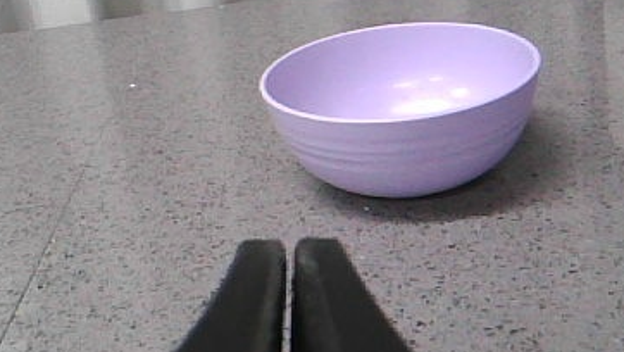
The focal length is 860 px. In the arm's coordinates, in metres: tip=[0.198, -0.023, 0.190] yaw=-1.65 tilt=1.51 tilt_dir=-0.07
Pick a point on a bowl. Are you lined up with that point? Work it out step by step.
Bowl: at (400, 133)
Going straight down, the gripper lands at: (292, 308)
Error right in the picture: about 0.036 m
Error up in the picture: about 0.209 m
Picture right, in the arm's axes = (cos(yaw), sin(yaw)) = (cos(-1.65), sin(-1.65)) = (-0.079, -0.997)
Picture up, in the arm's axes = (-sin(yaw), cos(yaw)) = (0.997, -0.079)
Move = error right * picture right + error up * picture up = 0.036 * (-0.079, -0.997) + 0.209 * (0.997, -0.079) = (0.206, -0.052) m
Goal = tip + move = (0.198, -0.023) + (0.206, -0.052) = (0.404, -0.075) m
Length of the move = sqrt(0.206^2 + (-0.052)^2) = 0.212 m
Lined up (within 0.02 m)? 0.212 >= 0.02, so no
